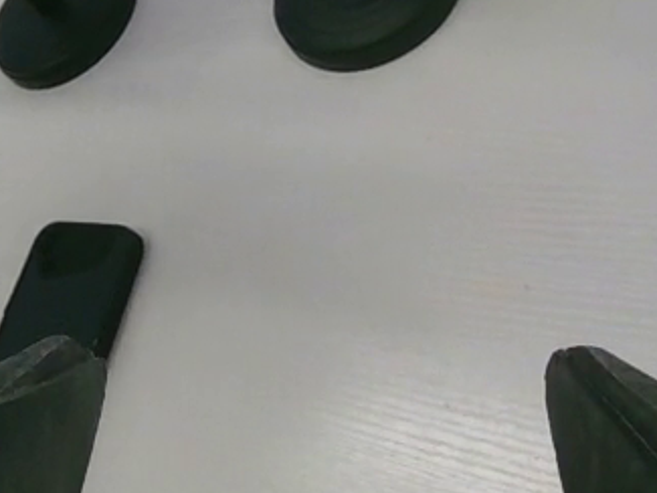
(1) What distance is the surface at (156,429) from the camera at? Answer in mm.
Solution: 434
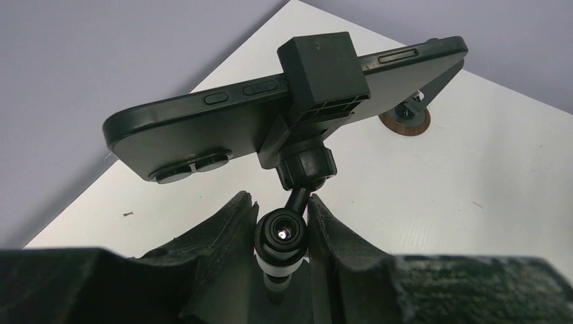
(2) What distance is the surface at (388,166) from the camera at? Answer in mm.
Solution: 457
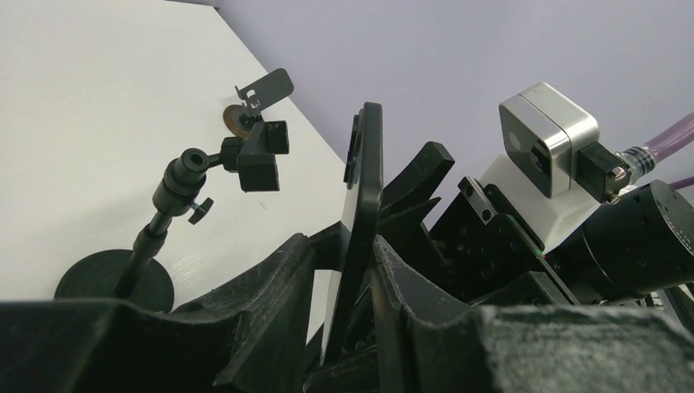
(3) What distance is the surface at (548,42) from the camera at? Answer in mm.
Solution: 663
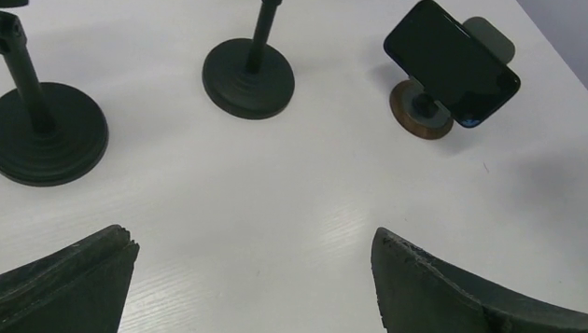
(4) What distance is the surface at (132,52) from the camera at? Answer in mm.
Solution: 465
